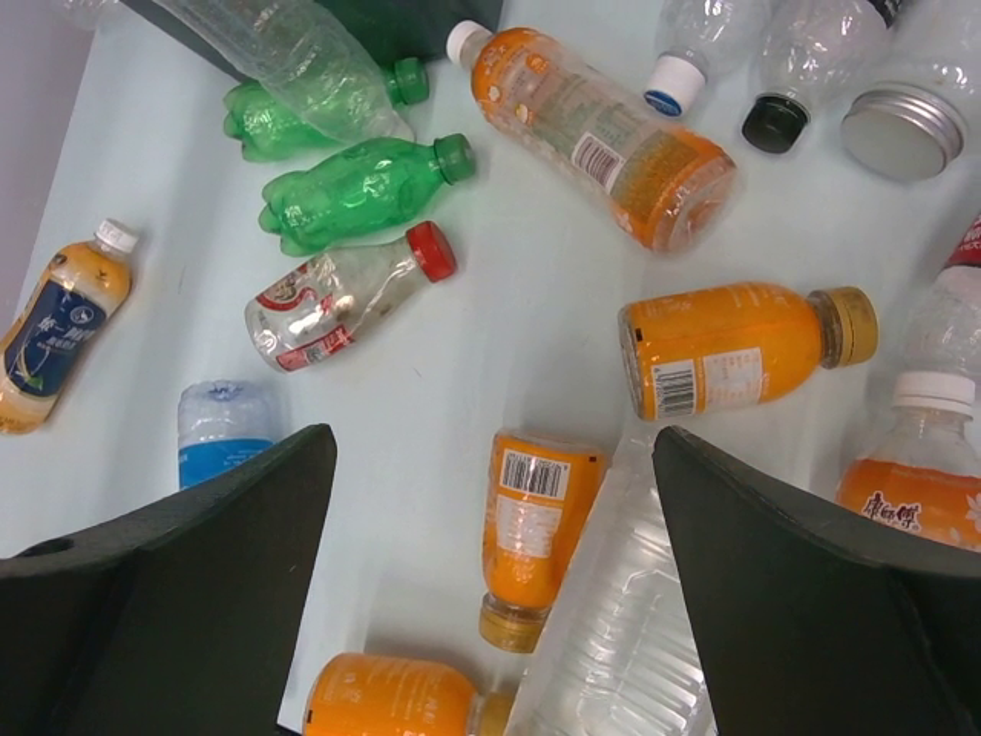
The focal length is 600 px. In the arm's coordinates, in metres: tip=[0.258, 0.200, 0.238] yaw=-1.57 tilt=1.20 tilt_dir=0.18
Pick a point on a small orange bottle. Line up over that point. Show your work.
Small orange bottle: at (537, 537)
Going straight down, the gripper lands at: (629, 484)
Gap right in the picture ~ -0.054 m
Gap up in the picture ~ -0.024 m
Picture right, in the arm's axes = (cos(yaw), sin(yaw)) = (cos(-1.57), sin(-1.57)) = (0.001, -1.000)
Picture up, in the arm's axes = (-sin(yaw), cos(yaw)) = (1.000, 0.001)
Move = gap right * picture right + gap up * picture up = -0.054 * (0.001, -1.000) + (-0.024) * (1.000, 0.001) = (-0.024, 0.054) m
Target = tip + move = (0.258, 0.200) + (-0.024, 0.054) = (0.234, 0.254) m
Distance to move = sqrt((-0.024)**2 + 0.054**2) = 0.059 m
Already lined up (within 0.02 m)? 0.059 >= 0.02, so no
